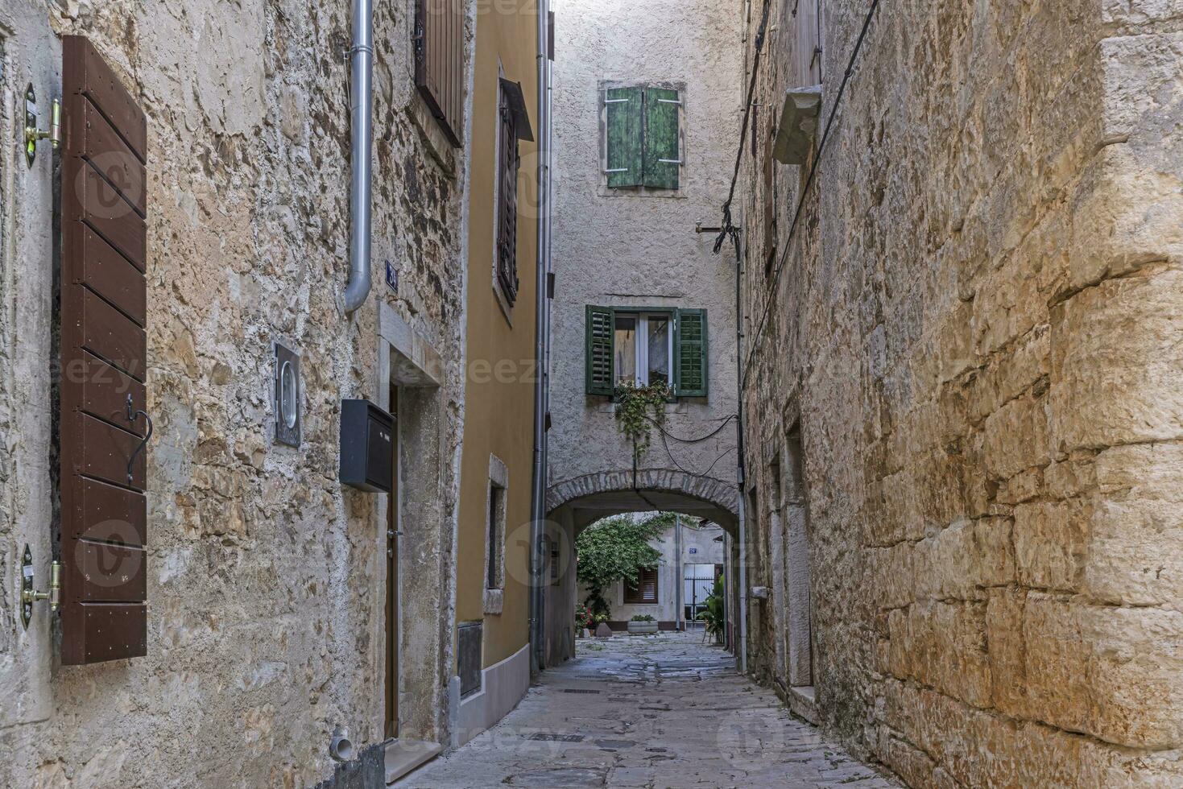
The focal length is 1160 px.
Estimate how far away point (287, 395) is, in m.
3.791
